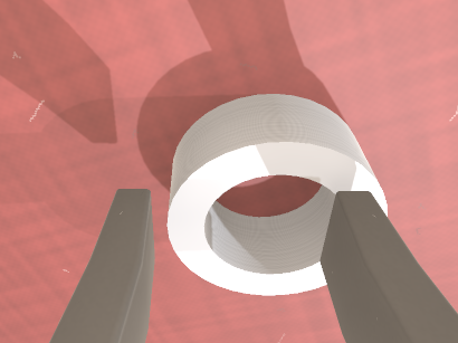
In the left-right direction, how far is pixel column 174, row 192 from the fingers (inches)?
Left by 0.5 in.

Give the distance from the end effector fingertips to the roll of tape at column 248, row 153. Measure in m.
0.017 m.

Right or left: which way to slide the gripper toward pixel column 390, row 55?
Right.

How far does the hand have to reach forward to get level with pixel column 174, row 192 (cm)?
0.6 cm.

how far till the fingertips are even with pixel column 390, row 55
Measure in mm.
23 mm.

